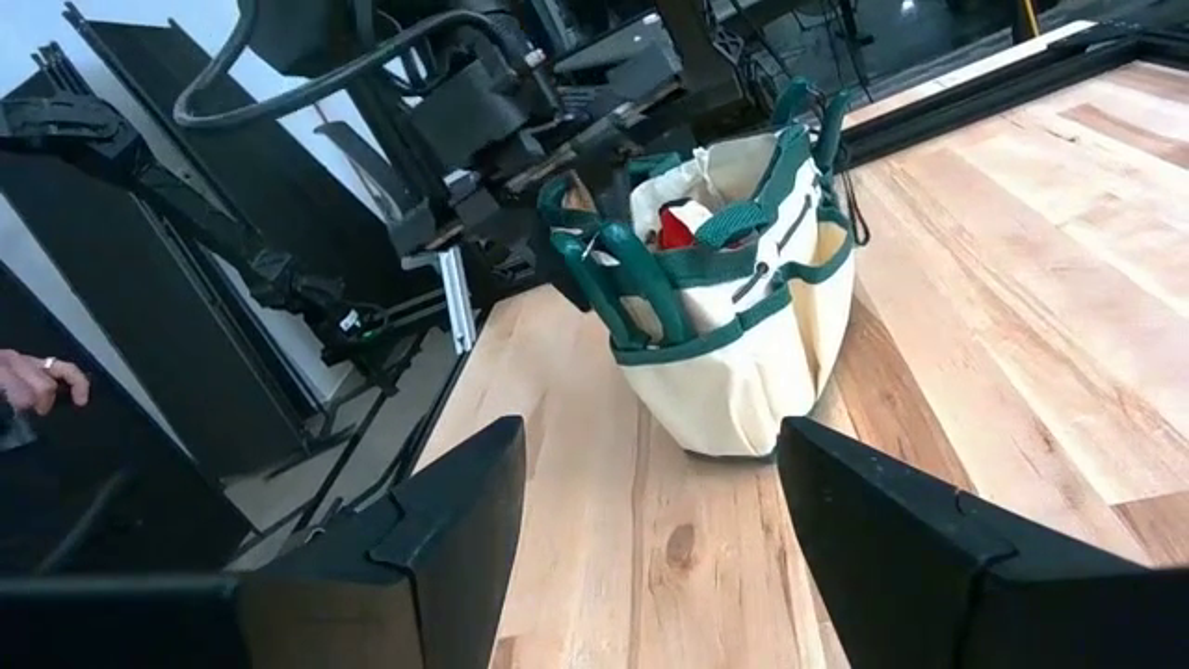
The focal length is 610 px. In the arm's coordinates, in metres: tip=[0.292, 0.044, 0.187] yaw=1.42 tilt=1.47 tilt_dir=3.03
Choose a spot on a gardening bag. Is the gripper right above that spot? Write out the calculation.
Gardening bag: pixel (744, 300)
Where the gripper would land: below the picture
Offset right in the picture ≈ 0.030 m
Offset up in the picture ≈ 0.191 m
Picture right, in the arm's axes = (cos(yaw), sin(yaw)) = (cos(1.42), sin(1.42)) = (0.150, 0.989)
Picture up, in the arm's axes = (-sin(yaw), cos(yaw)) = (-0.989, 0.150)
Move = offset right × picture right + offset up × picture up = 0.030 × (0.150, 0.989) + 0.191 × (-0.989, 0.150) = (-0.184, 0.058) m
Goal = tip + move = (0.292, 0.044) + (-0.184, 0.058) = (0.108, 0.102) m
Distance to move = √((-0.184)² + 0.058²) = 0.193 m
Lined up (within 0.02 m)? 0.193 ≥ 0.02, so no
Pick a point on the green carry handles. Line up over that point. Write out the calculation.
Green carry handles: pixel (641, 279)
Where the gripper would land: below the picture
Offset right in the picture ≈ -0.013 m
Offset up in the picture ≈ 0.190 m
Picture right, in the arm's axes = (cos(yaw), sin(yaw)) = (cos(1.42), sin(1.42)) = (0.150, 0.989)
Picture up, in the arm's axes = (-sin(yaw), cos(yaw)) = (-0.989, 0.150)
Move = offset right × picture right + offset up × picture up = -0.013 × (0.150, 0.989) + 0.190 × (-0.989, 0.150) = (-0.190, 0.016) m
Goal = tip + move = (0.292, 0.044) + (-0.190, 0.016) = (0.102, 0.060) m
Distance to move = √((-0.190)² + 0.016²) = 0.191 m
Lined up to begin with (within 0.02 m)? 0.191 ≥ 0.02, so no
